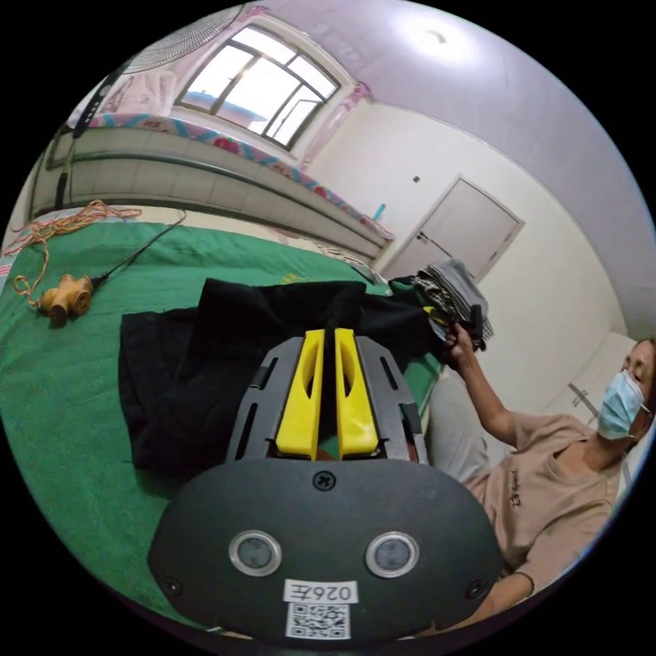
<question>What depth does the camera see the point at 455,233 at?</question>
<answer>Seen from the camera, the point at 455,233 lies at a depth of 221.5 cm.</answer>
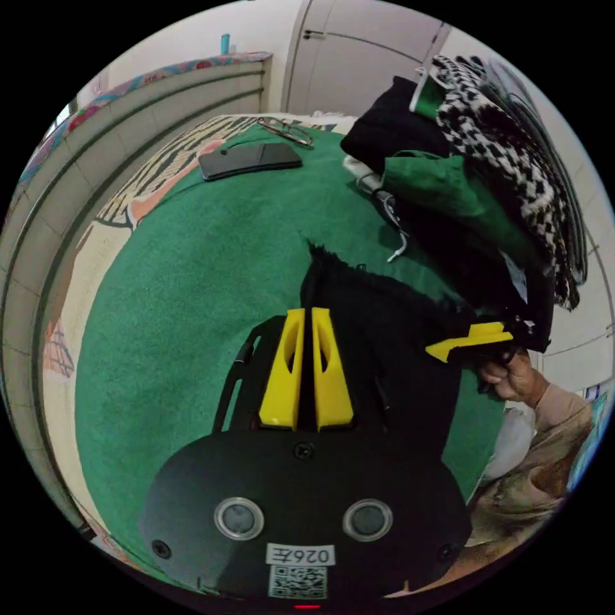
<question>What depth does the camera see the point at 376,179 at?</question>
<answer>Seen from the camera, the point at 376,179 lies at a depth of 26.8 cm.</answer>
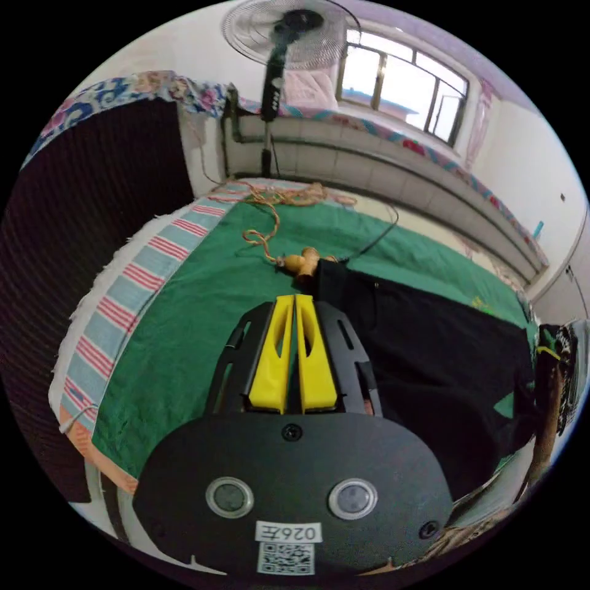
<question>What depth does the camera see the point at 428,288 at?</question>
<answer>Seen from the camera, the point at 428,288 lies at a depth of 42.0 cm.</answer>
